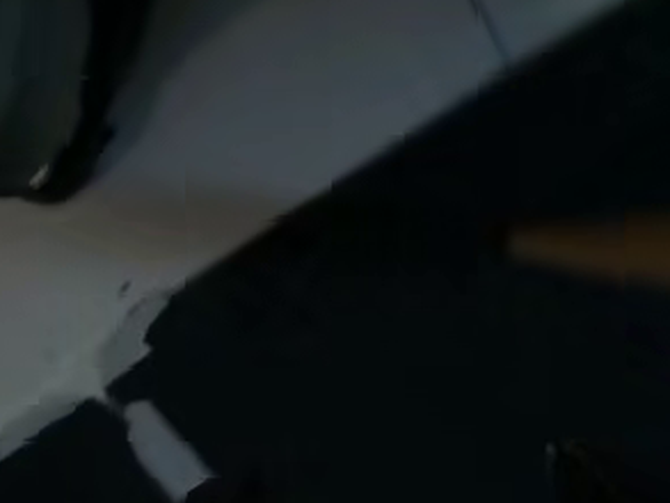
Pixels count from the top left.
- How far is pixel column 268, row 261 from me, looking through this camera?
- 57.4 cm from the camera.
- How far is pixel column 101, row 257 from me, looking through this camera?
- 57.5 cm from the camera.
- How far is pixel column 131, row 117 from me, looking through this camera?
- 56.8 cm from the camera.
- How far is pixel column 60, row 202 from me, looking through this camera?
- 57.1 cm from the camera.
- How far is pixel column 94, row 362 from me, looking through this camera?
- 57.9 cm from the camera.
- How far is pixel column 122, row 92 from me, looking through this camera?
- 56.6 cm from the camera.
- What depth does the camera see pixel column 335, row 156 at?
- About 57.6 cm from the camera.
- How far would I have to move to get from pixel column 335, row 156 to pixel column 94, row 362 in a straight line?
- Just about 19.8 cm.
